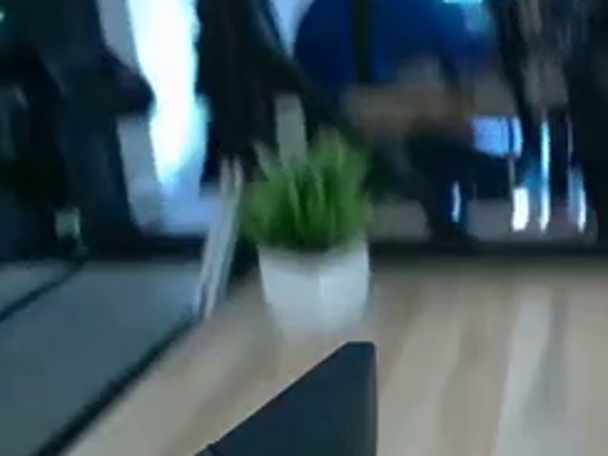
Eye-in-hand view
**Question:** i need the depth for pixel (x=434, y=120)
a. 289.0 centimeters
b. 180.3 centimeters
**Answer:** b.

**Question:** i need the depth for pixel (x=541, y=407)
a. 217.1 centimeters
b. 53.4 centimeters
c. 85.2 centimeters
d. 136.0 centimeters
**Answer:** b.

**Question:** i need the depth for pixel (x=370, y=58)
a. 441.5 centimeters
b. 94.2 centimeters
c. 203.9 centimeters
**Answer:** c.

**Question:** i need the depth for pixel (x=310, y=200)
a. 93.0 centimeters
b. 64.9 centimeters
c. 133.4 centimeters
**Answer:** b.

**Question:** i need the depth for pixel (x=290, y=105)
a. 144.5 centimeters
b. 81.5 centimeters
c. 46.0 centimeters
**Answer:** b.

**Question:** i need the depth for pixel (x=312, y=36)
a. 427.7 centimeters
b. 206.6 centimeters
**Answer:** b.

